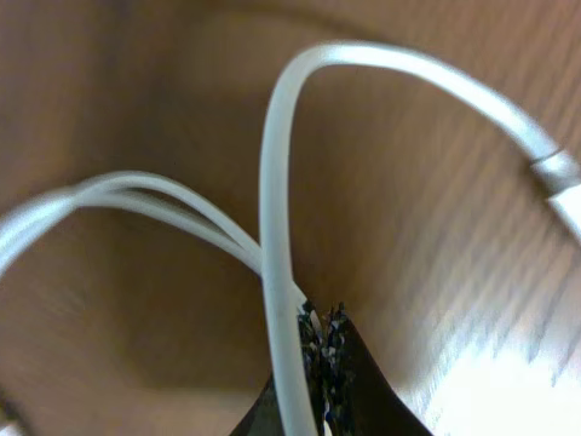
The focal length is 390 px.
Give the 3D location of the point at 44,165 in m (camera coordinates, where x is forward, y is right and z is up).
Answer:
(0.108, -0.066, 0.014)

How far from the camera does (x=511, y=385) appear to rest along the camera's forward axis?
0.098m

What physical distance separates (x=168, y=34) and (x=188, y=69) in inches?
0.40

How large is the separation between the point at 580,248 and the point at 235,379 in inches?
3.73

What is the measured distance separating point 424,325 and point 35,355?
106 millimetres

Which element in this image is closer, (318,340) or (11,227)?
(318,340)

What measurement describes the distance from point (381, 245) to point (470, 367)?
0.039 m

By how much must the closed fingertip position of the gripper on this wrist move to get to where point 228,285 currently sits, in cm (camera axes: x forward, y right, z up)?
(0.9, -2.1, 1.7)

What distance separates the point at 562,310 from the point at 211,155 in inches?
3.85

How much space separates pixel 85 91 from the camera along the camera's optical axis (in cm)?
10.5

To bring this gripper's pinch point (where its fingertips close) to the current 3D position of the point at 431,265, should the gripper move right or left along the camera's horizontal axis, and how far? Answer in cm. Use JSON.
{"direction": "right", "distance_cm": 3.1}

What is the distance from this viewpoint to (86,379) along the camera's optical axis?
111 mm

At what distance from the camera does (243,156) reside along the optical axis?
0.101 meters

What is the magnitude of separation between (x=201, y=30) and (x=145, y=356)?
87 mm

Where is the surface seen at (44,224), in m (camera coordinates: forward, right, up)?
(0.109, -0.066, -0.002)

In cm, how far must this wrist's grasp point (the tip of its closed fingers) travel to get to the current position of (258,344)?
1.6

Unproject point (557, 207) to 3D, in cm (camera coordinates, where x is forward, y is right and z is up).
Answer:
(9.3, 6.6, 0.3)

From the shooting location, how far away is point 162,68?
0.102 m

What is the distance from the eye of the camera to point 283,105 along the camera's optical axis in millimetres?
97

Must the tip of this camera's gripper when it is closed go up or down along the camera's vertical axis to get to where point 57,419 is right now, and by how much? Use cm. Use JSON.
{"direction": "down", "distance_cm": 2.2}

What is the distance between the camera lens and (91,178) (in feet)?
0.349

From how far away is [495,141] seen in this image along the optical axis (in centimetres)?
9.4

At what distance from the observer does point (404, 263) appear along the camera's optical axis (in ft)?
0.324
